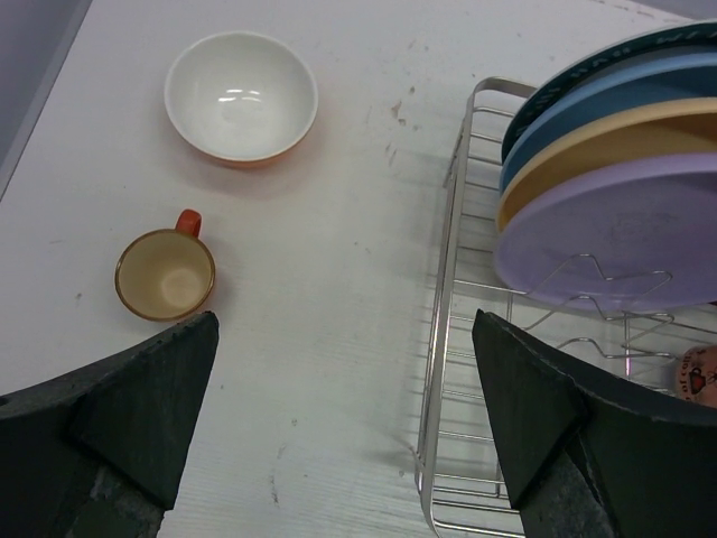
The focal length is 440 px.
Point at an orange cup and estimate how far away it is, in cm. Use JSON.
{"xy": [165, 271], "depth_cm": 33.3}
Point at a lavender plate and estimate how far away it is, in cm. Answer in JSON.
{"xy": [623, 235], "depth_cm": 30.1}
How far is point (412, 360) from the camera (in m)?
0.361
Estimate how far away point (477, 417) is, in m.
0.358
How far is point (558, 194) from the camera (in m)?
0.247
